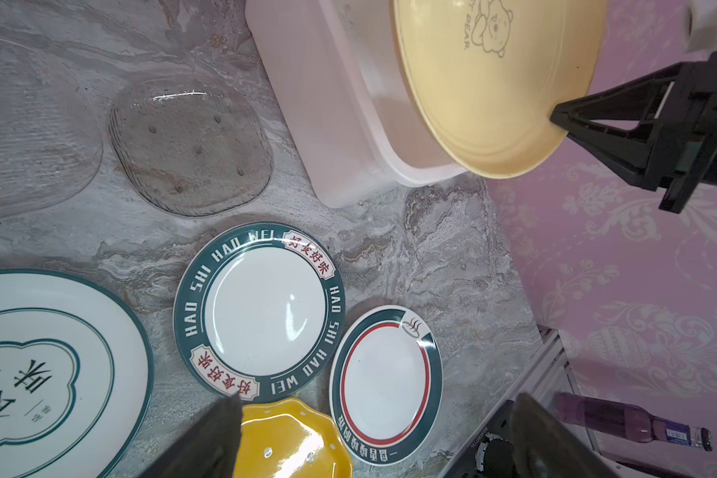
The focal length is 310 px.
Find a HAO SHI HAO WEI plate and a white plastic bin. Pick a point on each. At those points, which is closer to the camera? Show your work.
HAO SHI HAO WEI plate: pixel (260, 291), depth ≈ 34.6 cm
White plastic bin: pixel (363, 149), depth ≈ 27.6 cm
Comparison: 27.6 < 34.6
Closer to the camera: white plastic bin
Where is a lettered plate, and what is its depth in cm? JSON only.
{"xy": [387, 374], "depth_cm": 41.8}
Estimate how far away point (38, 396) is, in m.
0.24
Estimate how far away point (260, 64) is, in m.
0.40
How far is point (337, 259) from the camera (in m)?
0.41
